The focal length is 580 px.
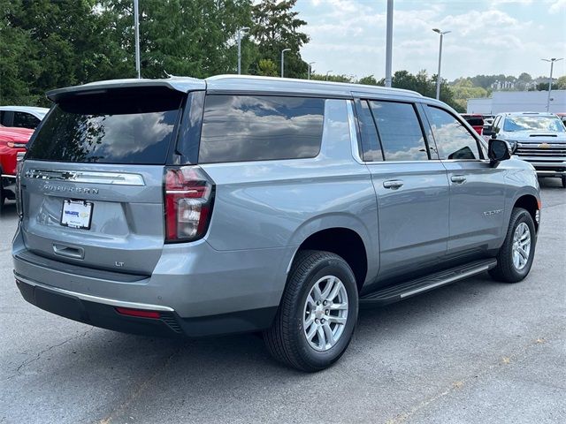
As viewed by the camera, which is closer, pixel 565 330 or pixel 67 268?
pixel 67 268

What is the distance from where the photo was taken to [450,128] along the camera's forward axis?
5.25 meters

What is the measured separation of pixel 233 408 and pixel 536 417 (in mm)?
1726

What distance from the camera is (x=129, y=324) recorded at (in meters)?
3.23

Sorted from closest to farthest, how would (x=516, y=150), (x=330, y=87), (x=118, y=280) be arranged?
(x=118, y=280)
(x=330, y=87)
(x=516, y=150)

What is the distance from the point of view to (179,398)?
348cm

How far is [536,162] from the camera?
14.6m

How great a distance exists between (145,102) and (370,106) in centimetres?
181

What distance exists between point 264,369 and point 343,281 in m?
0.80

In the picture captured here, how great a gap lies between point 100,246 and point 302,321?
1.31 meters

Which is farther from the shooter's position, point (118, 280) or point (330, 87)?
point (330, 87)

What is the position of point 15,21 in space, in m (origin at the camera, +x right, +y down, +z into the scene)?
(-13.72, -9.77, 29.66)

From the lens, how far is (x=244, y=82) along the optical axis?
11.8ft

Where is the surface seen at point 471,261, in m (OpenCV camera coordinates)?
(1.79, 0.47, 5.49)

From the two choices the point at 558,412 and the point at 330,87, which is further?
the point at 330,87

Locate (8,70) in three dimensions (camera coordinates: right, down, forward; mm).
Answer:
(-12454, -6438, 26234)

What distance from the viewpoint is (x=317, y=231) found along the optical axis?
369cm

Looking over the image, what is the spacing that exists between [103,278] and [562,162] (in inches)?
550

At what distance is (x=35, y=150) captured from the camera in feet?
12.7

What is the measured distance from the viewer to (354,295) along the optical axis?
403 cm

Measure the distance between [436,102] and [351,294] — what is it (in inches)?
82.8

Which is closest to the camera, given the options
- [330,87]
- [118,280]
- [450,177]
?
[118,280]

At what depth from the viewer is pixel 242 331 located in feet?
11.2
